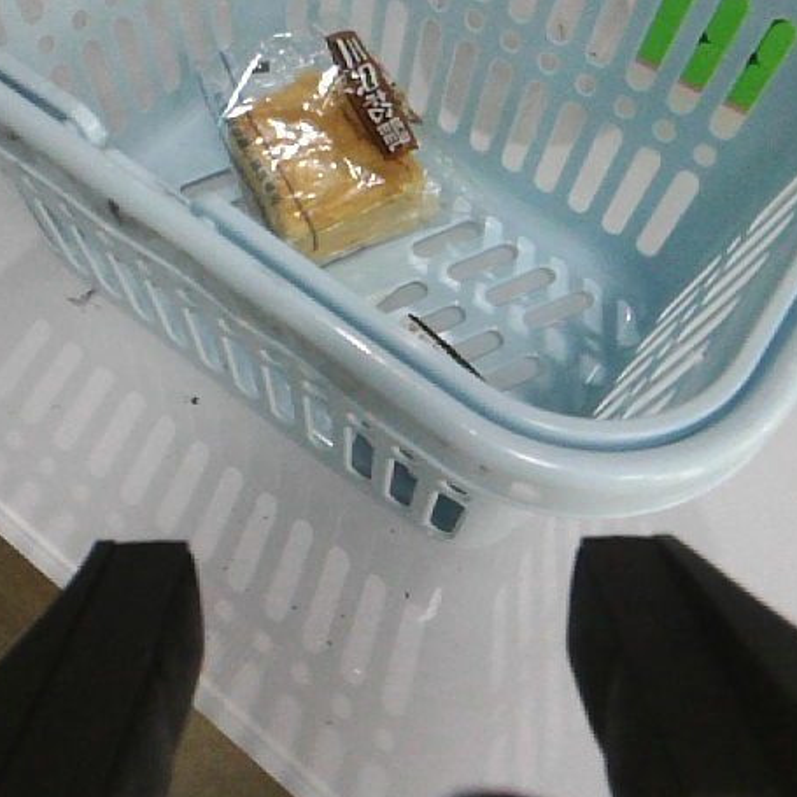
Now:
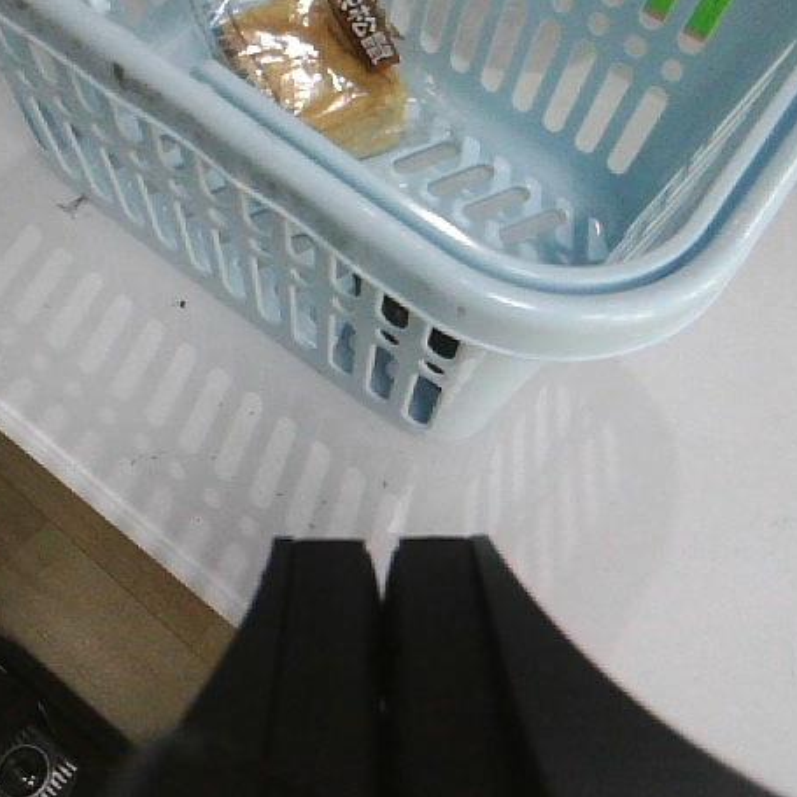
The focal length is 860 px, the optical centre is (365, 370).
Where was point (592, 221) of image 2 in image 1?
[622, 304]
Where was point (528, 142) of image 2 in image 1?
[552, 222]
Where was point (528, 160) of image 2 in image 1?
[553, 240]
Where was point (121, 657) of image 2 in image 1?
hidden
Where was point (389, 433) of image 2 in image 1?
[412, 537]
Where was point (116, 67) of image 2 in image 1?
[111, 204]
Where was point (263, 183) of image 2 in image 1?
[269, 325]
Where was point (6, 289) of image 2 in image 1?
[13, 388]
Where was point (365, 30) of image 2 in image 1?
[381, 116]
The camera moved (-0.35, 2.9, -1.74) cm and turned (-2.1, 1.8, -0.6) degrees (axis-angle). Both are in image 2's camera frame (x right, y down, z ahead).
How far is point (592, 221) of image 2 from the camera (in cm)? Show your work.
Same point in image 1: (622, 304)
Lens distortion: small
Without the rotation = (622, 304) rotated by (2.1, -1.8, 0.6) degrees = (594, 275)
Disparity in y = 275 - 221 = 54 px
Pixels from centre = 275 - 370 = -95 px
Depth = (focal length · move down - pixels from centre · move ahead) / disparity = (860 · 2.9 - (-95) · (-1.74)) / 54 = (2494 - 165.3) / 54 = 2328.7 / 54 = 43.1 cm
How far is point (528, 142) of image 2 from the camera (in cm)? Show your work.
Same point in image 1: (552, 222)
Lens distortion: small
Without the rotation = (552, 222) rotated by (2.1, -1.8, 0.6) degrees = (527, 192)
Disparity in y = 192 - 142 = 50 px
Pixels from centre = 192 - 370 = -178 px
Depth = (focal length · move down - pixels from centre · move ahead) / disparity = (860 · 2.9 - (-178) · (-1.74)) / 50 = (2494 - 309.72) / 50 = 2184.28 / 50 = 43.7 cm
